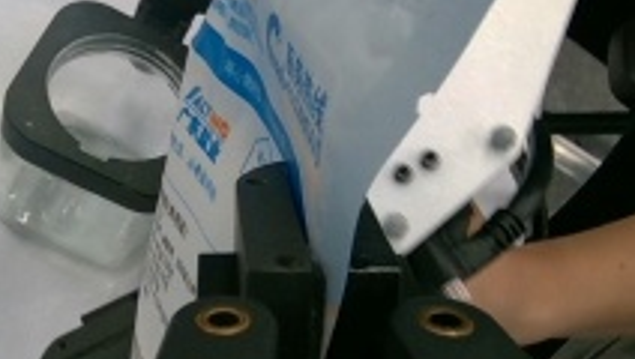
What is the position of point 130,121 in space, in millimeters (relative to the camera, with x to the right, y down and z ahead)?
(-98, -30, 330)

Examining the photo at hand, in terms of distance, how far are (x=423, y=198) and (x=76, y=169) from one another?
0.414 ft

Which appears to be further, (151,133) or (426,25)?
(151,133)

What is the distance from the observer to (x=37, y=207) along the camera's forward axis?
0.28 m

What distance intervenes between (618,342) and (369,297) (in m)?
0.43

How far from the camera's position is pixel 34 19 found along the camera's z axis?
0.33m

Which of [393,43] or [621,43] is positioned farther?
[621,43]

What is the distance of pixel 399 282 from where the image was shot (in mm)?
85

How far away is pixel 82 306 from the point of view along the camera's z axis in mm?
274

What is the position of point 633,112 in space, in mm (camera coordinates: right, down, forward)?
(209, -45, 471)

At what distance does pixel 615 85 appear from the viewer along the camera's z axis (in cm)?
46.6

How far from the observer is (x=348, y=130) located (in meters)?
0.09

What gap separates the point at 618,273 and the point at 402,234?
212 mm

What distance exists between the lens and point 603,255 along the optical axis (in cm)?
32.7

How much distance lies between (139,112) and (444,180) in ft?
0.73

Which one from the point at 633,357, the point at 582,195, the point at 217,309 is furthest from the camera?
the point at 582,195

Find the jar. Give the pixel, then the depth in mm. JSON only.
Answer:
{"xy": [79, 151], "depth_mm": 217}

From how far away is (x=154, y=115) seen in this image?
33.8 centimetres
